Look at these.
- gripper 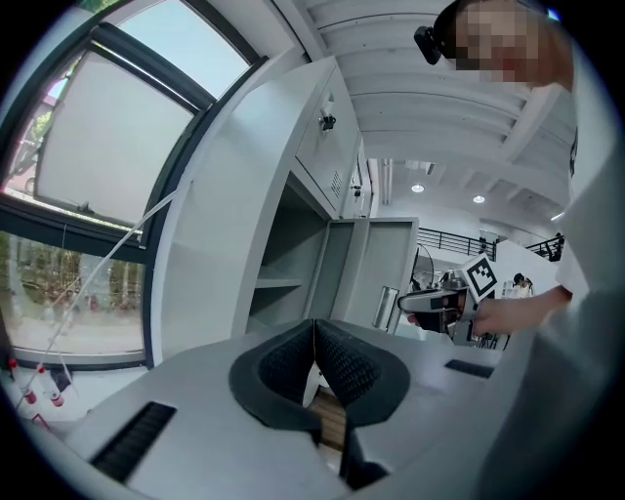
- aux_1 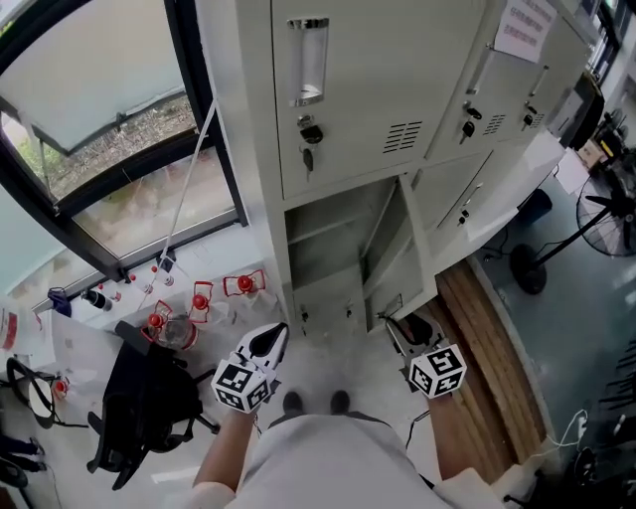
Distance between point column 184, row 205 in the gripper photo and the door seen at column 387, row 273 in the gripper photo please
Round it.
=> 0.67 m
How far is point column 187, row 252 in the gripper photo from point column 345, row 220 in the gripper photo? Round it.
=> 0.45 m
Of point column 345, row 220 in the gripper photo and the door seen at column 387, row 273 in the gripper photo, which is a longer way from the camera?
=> point column 345, row 220 in the gripper photo
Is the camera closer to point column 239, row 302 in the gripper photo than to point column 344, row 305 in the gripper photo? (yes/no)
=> yes
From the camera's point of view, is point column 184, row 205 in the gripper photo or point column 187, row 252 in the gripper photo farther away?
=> point column 184, row 205 in the gripper photo
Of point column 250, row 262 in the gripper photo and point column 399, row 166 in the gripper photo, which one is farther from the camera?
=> point column 399, row 166 in the gripper photo
